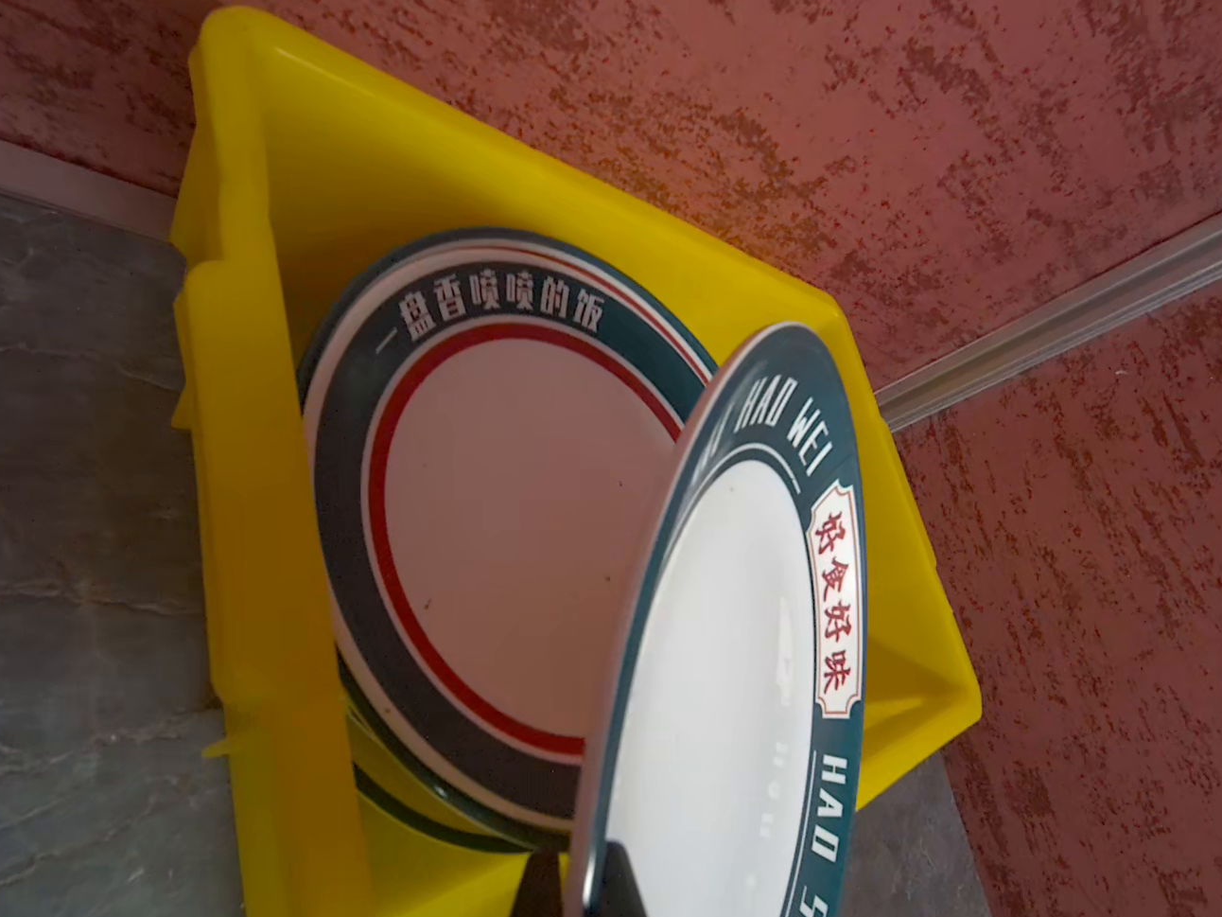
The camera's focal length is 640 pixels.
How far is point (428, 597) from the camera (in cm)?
17.9
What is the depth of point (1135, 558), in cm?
50.5
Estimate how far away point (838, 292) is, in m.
0.44
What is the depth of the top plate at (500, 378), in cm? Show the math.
True size: about 17.0 cm
Edges: (389, 746), (547, 239)
Size in the image = sqrt((547 - 389)^2 + (746 - 239)^2) = 531 px
Distance from the camera = focal length * true size / size in the image = 640 * 17.0 / 531 = 20.5 cm
